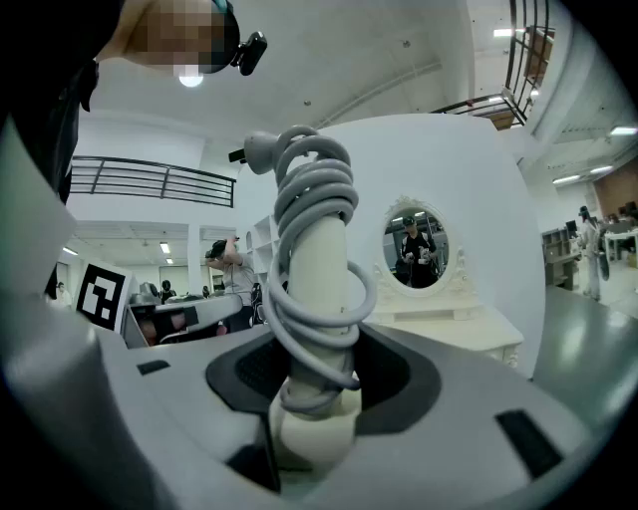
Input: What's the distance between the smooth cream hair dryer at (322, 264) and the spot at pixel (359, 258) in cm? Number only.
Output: 118.2
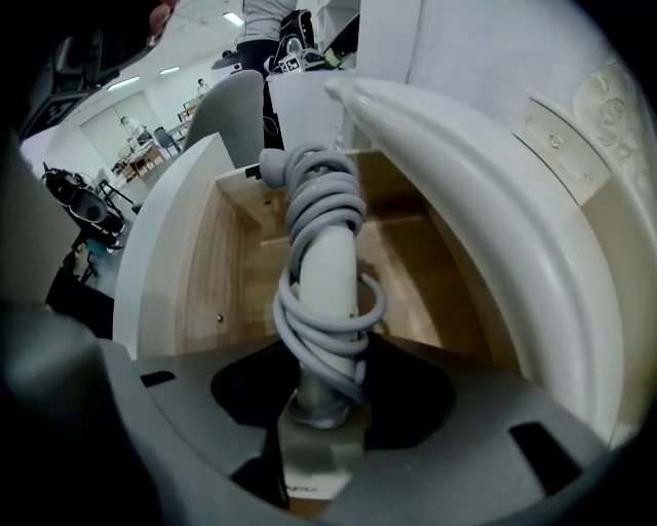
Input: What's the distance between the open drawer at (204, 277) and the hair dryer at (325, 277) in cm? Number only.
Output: 9.1
